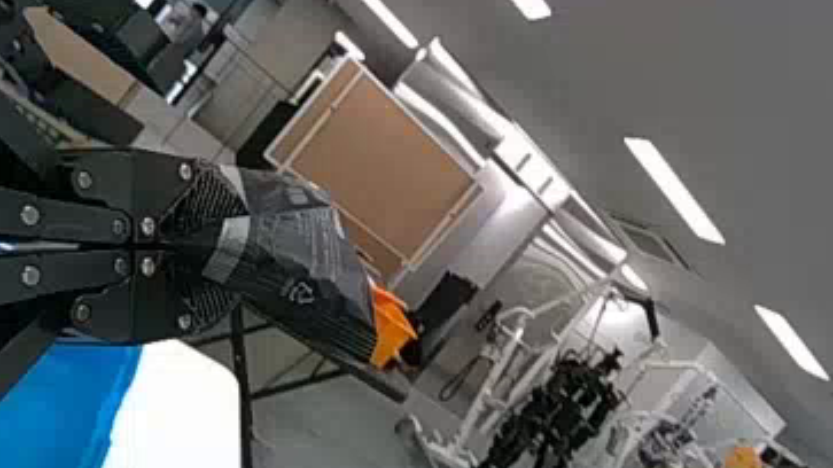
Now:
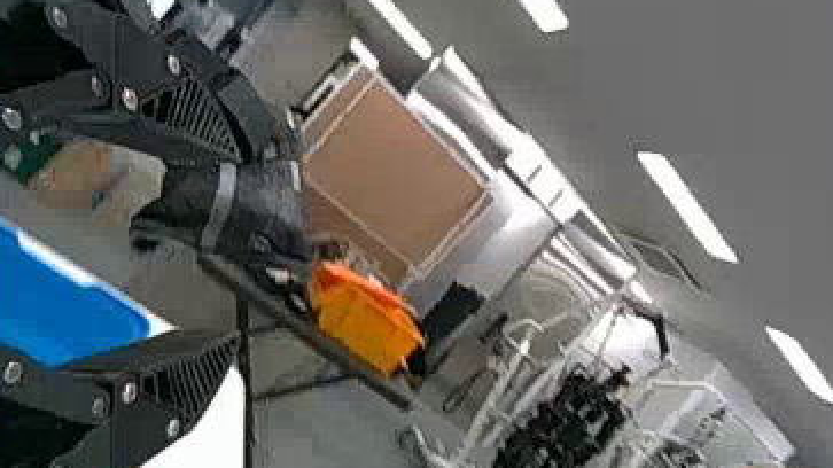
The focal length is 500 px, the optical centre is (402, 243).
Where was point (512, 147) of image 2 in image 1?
[501, 136]
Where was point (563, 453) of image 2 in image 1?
[558, 436]
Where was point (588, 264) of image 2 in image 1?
[580, 249]
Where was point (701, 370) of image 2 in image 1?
[691, 350]
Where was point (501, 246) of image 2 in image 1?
[493, 235]
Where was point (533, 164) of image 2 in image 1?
[522, 152]
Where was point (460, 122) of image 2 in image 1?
[448, 112]
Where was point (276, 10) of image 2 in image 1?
[259, 3]
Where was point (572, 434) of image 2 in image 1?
[566, 418]
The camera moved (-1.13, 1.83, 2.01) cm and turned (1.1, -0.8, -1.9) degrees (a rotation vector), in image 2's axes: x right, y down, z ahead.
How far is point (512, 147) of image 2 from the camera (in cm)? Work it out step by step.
In image 1: (501, 136)
Lens distortion: small
Without the rotation = (501, 136) rotated by (-1.1, 0.8, 1.9) degrees = (511, 149)
Disparity in y = 149 − 147 = 2 px, too small to triangulate
Depth ≈ 524.3 cm
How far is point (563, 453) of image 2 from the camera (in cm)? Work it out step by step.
In image 1: (558, 436)
Lens distortion: small
Without the rotation = (558, 436) rotated by (-1.1, 0.8, 1.9) degrees = (560, 453)
Disparity in x = 560 − 563 = -3 px, too small to triangulate
Depth ≈ 297.1 cm
